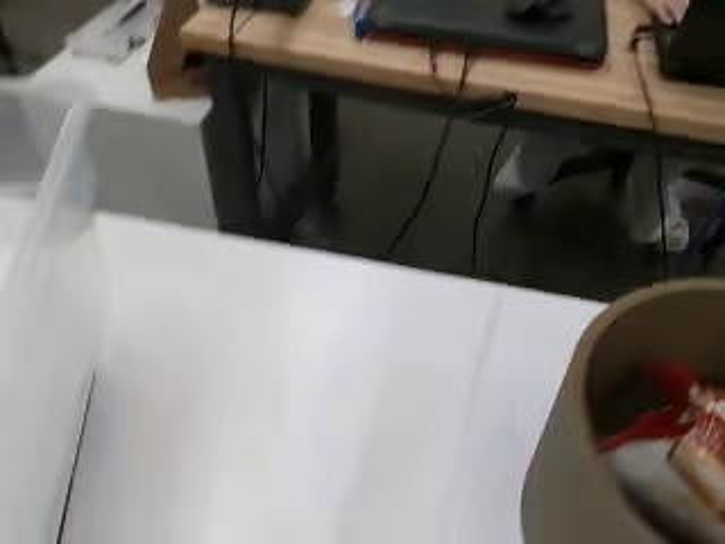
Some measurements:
point (300, 318)–point (336, 334) distance (cm) ... 3.5
point (408, 329) camera range (cm) ... 57.2
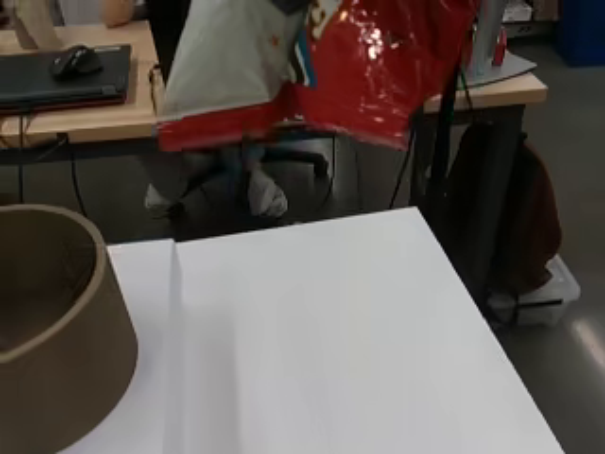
point (244, 171) camera range (cm) ... 186.6
